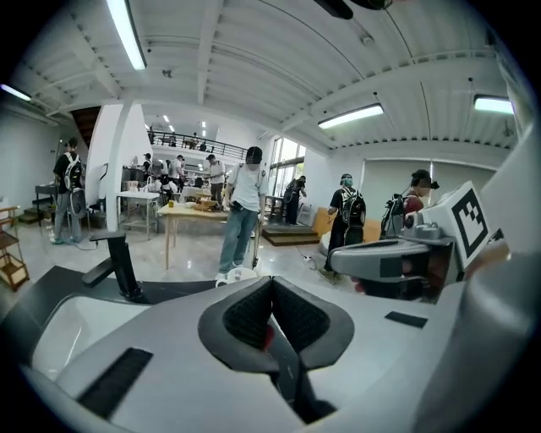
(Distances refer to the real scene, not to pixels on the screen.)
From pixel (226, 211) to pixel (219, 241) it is 1.09 meters.
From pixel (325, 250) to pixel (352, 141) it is 3.03 meters.
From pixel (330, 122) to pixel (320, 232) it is 2.99 meters.
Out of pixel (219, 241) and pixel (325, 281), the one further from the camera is pixel (219, 241).
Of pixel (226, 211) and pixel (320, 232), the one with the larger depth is pixel (320, 232).
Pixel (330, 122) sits 1.86 meters from the camera.
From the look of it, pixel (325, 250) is 2.72 meters from the camera.
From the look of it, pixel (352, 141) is 2.90 meters from the camera.
